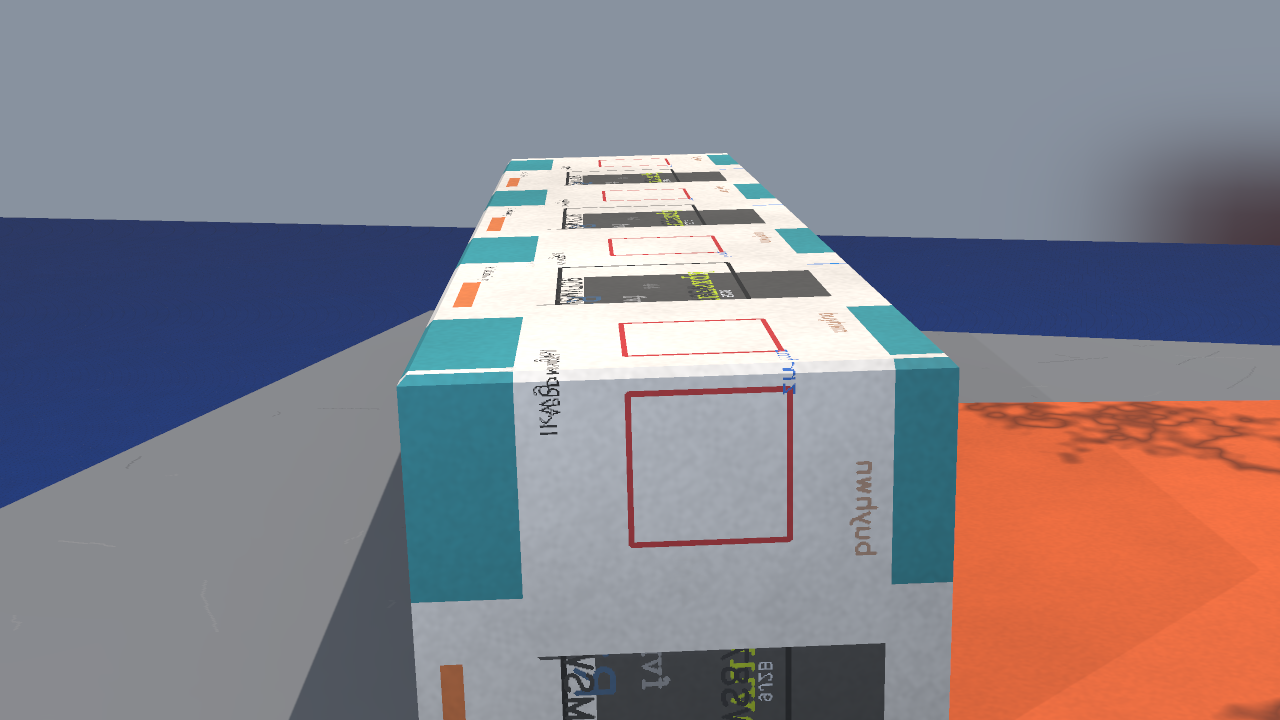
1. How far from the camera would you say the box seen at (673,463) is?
The depth is 12 centimeters.
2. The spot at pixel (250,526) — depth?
Somewhere near 20 centimeters.
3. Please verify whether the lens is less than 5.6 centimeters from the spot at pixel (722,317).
No
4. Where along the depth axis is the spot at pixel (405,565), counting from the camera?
Somewhere near 18 centimeters.
